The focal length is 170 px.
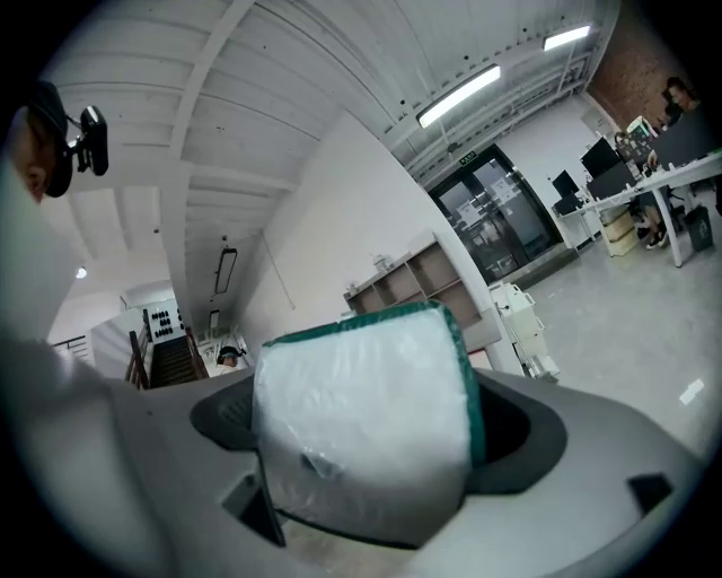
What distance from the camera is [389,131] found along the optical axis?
5.706ft

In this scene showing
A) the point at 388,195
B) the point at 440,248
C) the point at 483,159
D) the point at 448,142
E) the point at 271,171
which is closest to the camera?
the point at 440,248

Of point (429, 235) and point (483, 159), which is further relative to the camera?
point (483, 159)

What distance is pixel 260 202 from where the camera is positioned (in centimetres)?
189.9

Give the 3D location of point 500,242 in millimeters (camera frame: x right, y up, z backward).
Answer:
(2785, 927, -2865)

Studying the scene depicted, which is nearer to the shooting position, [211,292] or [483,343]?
[483,343]

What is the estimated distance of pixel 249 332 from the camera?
3.429 meters

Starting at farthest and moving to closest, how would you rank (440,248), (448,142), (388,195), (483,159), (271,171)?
(483,159) → (448,142) → (271,171) → (388,195) → (440,248)

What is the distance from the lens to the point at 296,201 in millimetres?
1808

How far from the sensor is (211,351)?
395.8 centimetres

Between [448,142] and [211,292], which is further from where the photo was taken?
[211,292]

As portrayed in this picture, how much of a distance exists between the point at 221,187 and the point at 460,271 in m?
2.436

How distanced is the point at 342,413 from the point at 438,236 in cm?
108.8

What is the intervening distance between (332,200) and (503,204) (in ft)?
11.341

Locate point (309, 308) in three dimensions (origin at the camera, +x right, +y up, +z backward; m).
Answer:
(-0.639, -0.251, -1.969)

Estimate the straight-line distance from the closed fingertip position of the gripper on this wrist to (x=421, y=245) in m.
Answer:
1.149

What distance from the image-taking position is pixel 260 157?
1.329 m

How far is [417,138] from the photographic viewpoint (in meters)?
1.976

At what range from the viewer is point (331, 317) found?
5.857ft

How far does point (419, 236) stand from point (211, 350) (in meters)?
6.133

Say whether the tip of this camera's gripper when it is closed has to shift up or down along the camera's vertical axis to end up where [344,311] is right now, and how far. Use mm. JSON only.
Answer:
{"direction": "down", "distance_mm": 177}

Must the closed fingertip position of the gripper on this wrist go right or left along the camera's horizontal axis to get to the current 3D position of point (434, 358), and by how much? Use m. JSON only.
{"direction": "right", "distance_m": 0.033}

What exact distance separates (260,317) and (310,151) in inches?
111.08

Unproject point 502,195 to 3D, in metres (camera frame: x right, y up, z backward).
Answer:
(2.832, 1.871, -2.650)

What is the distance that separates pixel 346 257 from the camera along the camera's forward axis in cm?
152.7

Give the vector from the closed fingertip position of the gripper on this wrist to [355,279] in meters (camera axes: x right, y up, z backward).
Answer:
(-0.059, 0.127, -1.408)

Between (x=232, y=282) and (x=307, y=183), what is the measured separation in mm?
2714
